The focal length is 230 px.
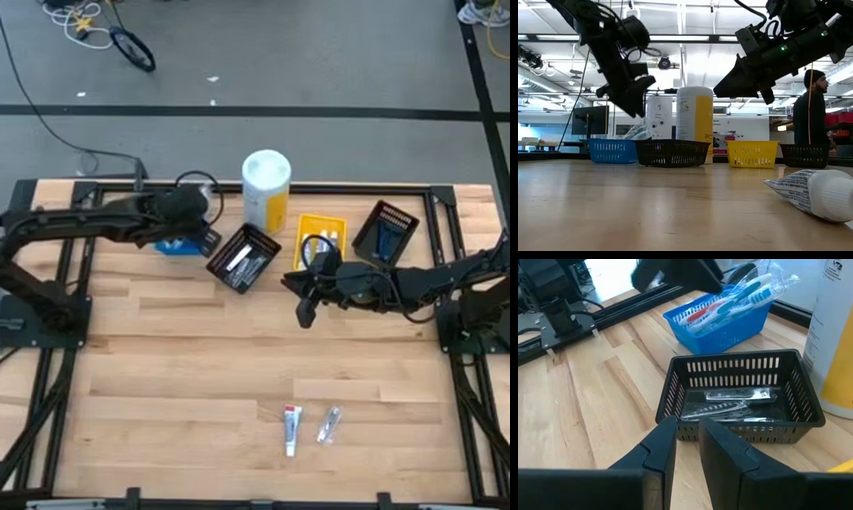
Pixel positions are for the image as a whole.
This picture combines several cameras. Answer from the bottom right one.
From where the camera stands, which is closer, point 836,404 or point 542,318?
point 836,404

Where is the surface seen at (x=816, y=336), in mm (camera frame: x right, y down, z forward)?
(133, -49, 240)

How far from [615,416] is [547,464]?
10.4 cm

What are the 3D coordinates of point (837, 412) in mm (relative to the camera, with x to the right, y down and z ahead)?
(167, 31, 259)

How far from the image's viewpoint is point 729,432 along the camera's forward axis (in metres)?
0.088

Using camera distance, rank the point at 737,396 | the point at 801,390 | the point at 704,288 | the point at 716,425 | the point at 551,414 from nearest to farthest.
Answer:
the point at 716,425 → the point at 801,390 → the point at 704,288 → the point at 737,396 → the point at 551,414

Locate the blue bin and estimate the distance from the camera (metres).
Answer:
(728, 325), 0.347 metres

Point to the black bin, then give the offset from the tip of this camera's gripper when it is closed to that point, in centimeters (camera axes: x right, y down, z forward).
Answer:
[741,398], offset (6.7, -0.1, 18.1)

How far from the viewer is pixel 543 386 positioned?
1.313 feet

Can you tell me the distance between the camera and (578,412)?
1.103ft

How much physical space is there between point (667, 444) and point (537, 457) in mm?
297

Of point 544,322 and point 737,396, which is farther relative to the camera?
point 544,322

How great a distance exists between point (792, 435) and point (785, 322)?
0.259 metres

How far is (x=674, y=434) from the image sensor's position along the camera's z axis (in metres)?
0.085

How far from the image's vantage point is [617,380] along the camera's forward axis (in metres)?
0.376

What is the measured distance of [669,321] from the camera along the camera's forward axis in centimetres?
38.5

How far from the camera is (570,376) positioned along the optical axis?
40.9 cm

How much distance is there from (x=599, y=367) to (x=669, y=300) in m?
0.272

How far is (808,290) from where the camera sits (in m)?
0.457
